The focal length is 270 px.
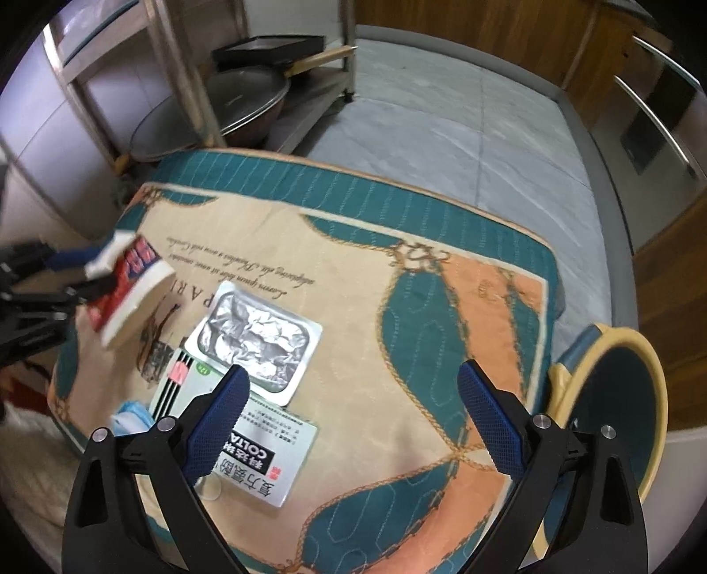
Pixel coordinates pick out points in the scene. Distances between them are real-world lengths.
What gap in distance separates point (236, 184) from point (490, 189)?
22.31 inches

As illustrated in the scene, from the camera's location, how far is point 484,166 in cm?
59.5

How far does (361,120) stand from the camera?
2.125 feet

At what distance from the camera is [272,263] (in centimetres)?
22.5

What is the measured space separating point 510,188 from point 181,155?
692mm

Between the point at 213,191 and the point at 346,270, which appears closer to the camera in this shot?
the point at 346,270

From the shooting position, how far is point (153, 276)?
165 mm

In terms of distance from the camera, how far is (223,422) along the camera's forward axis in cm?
8.3

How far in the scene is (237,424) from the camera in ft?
0.523

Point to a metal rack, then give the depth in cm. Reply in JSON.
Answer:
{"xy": [199, 88], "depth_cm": 20.3}

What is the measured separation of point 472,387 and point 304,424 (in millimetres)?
115

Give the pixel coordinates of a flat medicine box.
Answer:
(239, 432)

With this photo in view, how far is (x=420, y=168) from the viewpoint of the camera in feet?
1.898

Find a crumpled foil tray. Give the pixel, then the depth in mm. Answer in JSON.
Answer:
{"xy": [256, 340], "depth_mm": 197}

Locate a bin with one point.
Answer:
[618, 410]

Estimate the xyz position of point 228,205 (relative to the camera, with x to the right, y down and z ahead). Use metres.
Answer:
(-0.128, -0.088, 0.247)

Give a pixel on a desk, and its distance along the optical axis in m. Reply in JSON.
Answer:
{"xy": [397, 353], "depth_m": 0.199}

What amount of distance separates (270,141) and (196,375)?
1.475ft

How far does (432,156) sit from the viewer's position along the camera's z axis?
59.7cm

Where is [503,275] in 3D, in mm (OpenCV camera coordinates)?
(132, -15, 216)

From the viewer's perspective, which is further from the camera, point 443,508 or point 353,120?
point 353,120

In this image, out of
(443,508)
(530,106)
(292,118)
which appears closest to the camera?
(443,508)
